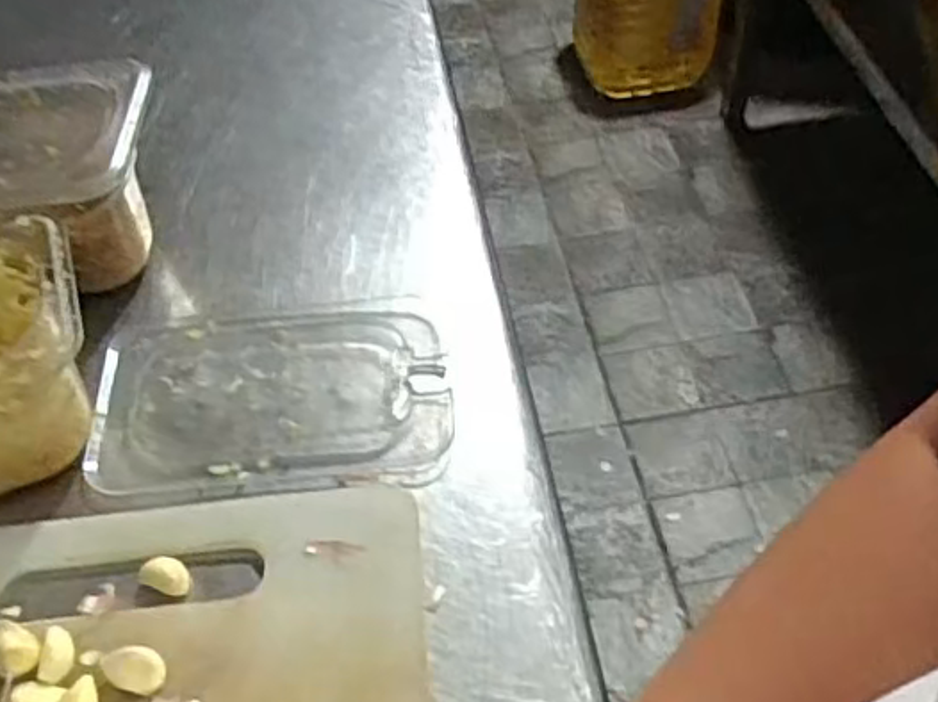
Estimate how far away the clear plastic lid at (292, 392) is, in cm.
49.4
